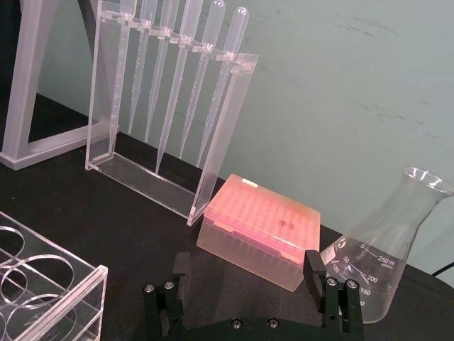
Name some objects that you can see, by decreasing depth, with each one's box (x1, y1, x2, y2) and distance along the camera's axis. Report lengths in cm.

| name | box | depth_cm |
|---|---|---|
| clear acrylic pipette stand | [86, 1, 258, 225] | 32.1 |
| clear plastic transfer pipette | [145, 0, 179, 142] | 28.8 |
| clear acrylic tube rack | [85, 0, 258, 225] | 27.8 |
| pink pipette tip box | [197, 175, 320, 291] | 26.5 |
| clear plastic transfer pipette | [128, 0, 157, 134] | 26.3 |
| clear plastic transfer pipette | [155, 0, 203, 174] | 24.9 |
| glass Erlenmeyer flask | [321, 167, 454, 323] | 24.8 |
| clear plastic transfer pipette | [179, 0, 226, 158] | 24.7 |
| clear plastic transfer pipette | [196, 7, 249, 167] | 23.6 |

